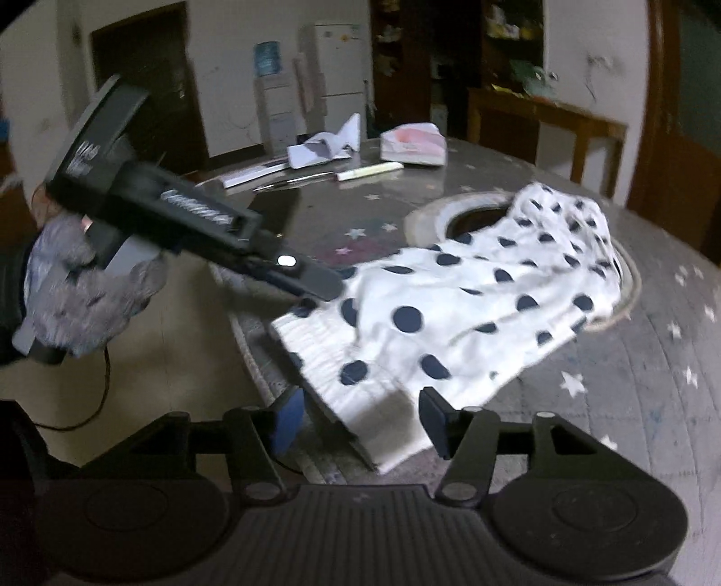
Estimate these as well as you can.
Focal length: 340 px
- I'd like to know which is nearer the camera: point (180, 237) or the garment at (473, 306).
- point (180, 237)
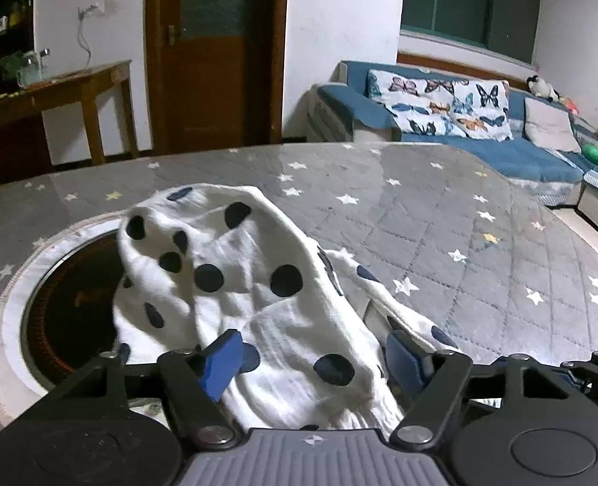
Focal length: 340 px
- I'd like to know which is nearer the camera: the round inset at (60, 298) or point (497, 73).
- the round inset at (60, 298)
